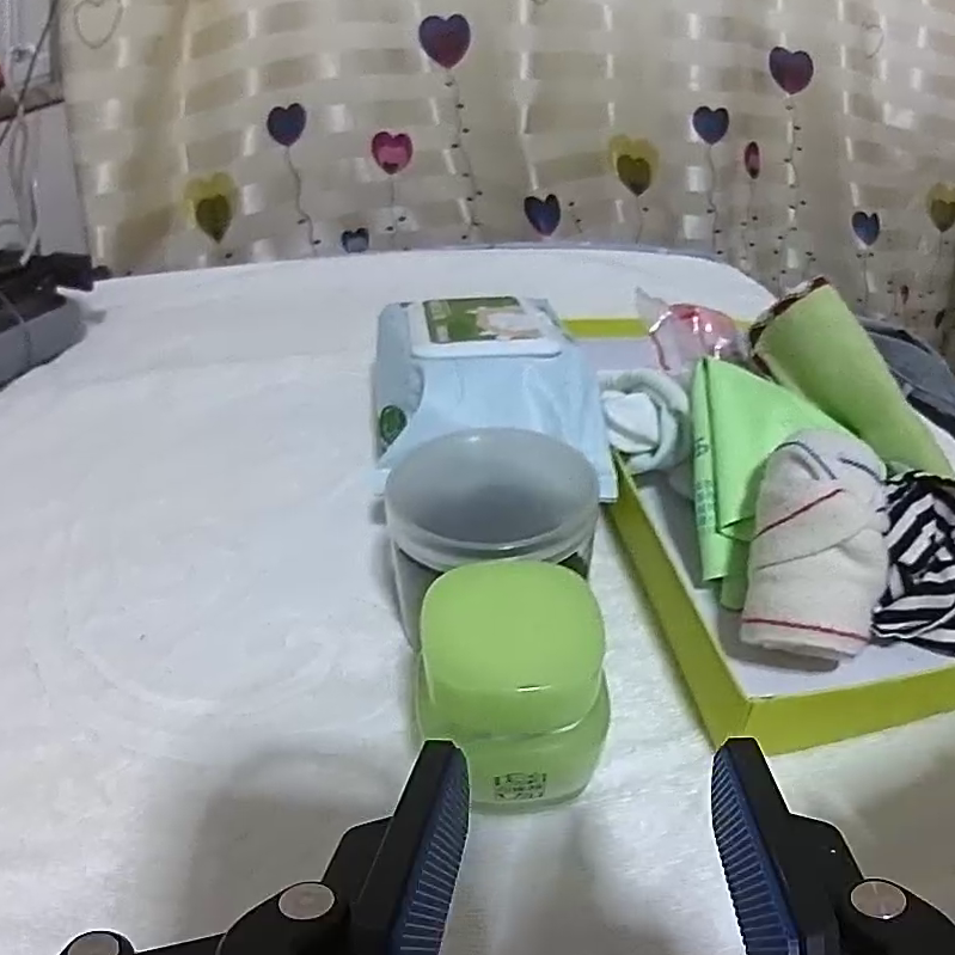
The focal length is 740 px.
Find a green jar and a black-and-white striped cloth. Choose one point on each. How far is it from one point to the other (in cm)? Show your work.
Green jar: at (510, 632), depth ≈ 18.4 cm
Black-and-white striped cloth: at (948, 557), depth ≈ 26.8 cm
Offset across the image ≈ 16.4 cm
Depth offset = 26.8 − 18.4 = 8.4 cm
Straight-line distance = √(offset across the image² + depth offset²) = √(16.4² + 8.4²) = 18.4 cm
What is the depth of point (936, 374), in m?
0.818
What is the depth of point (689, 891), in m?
0.193
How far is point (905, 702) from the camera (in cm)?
23.0
